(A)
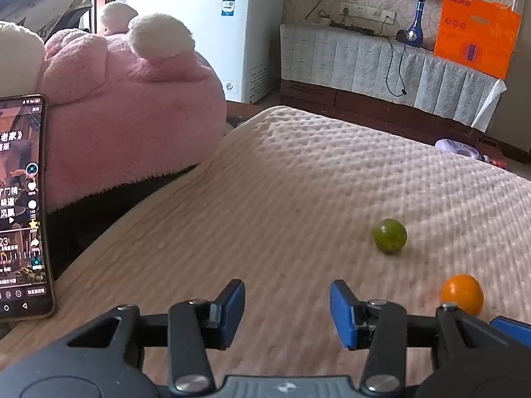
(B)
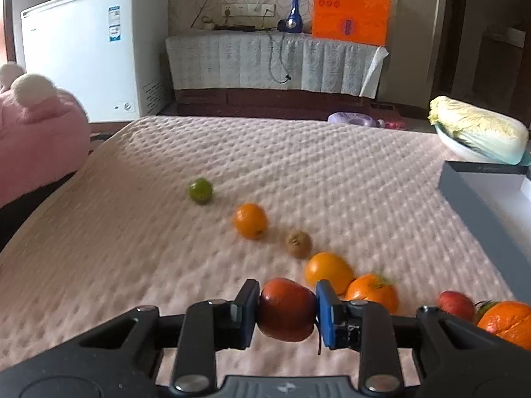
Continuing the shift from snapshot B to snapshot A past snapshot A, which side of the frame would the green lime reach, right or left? Right
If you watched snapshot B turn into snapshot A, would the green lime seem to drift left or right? Right
